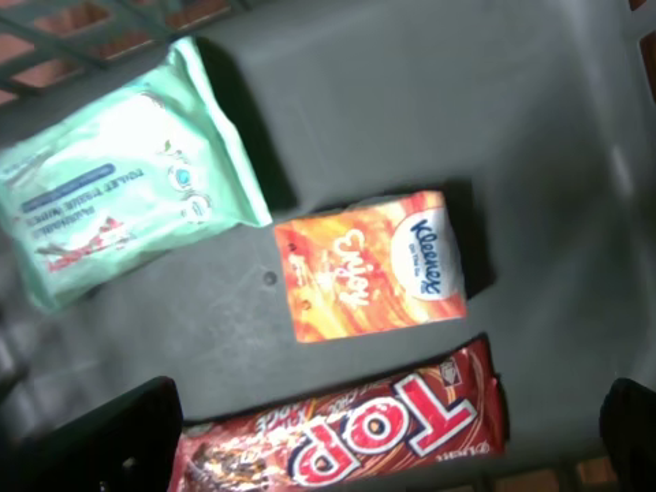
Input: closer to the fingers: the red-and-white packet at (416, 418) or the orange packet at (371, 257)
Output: the orange packet
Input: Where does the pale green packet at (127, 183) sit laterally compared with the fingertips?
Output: left: 11.3 cm
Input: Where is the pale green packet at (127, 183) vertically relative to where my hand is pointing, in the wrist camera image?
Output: up: 1.2 cm
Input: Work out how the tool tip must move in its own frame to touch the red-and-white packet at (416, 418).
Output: right: 1.3 cm / down: 8.4 cm / forward: 7.3 cm
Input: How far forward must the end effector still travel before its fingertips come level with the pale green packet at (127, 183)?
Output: 11.3 cm
